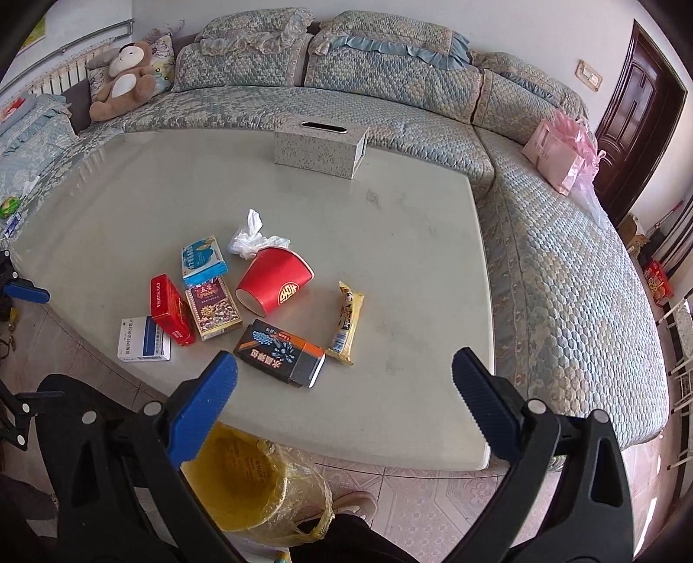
Query: depth of the point at x=353, y=246
Report lengths in cm.
Result: 43.5 cm
Query: how far is it the point at x=353, y=246 to the point at x=227, y=158
Report lengths in cm.
Result: 40.8 cm
Query: Which of the point at x=227, y=158 and the point at x=346, y=366 is the camera farther from?
Result: the point at x=227, y=158
Query: Give me the direct distance from the point at x=474, y=302 to the point at x=344, y=336. Report lengths in cm.
Result: 23.1 cm
Query: The point at x=555, y=308 is how far from the camera, in cm?
Result: 48.7 cm
Query: How far into the scene is the point at x=466, y=136, counting from the camera, in cm?
Result: 99.2 cm
Query: Report the depth value at the point at x=474, y=302. Report lengths in cm.
Result: 40.1 cm
